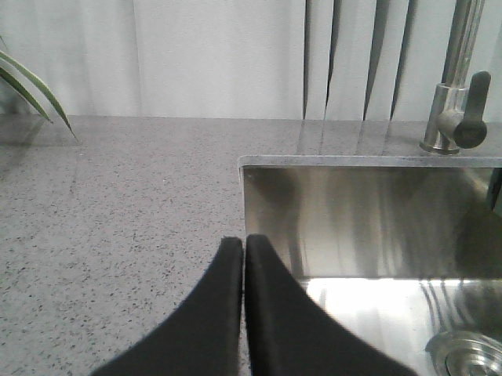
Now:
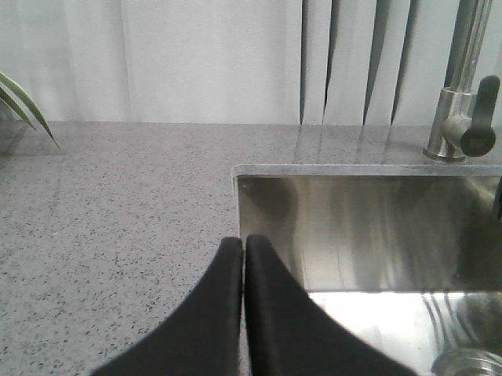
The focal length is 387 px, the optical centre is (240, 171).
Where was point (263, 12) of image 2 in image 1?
[268, 11]
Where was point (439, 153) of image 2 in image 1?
[435, 146]
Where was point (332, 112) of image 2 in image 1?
[334, 107]
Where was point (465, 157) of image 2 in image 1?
[459, 149]
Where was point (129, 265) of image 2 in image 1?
[146, 241]
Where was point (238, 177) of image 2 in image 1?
[244, 167]
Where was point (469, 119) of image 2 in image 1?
[462, 113]
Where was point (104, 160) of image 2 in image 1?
[118, 150]
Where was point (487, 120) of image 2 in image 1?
[478, 113]
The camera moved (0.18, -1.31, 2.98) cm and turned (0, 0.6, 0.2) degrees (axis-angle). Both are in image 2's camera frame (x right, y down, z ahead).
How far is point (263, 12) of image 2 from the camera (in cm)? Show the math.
Match in image 1: (268, 11)
Lens distortion: small
Without the rotation = (268, 11) rotated by (0, -0.6, -0.2) degrees = (263, 11)
Disparity in y = 11 - 12 = -1 px, too small to triangulate
Depth by eye: about 57.6 cm
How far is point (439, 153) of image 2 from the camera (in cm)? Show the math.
Match in image 1: (435, 146)
Lens distortion: small
Without the rotation = (435, 146) rotated by (0, -0.6, -0.2) degrees = (430, 145)
Disparity in x = 430 - 439 = -9 px, too small to triangulate
Depth by eye: about 51.8 cm
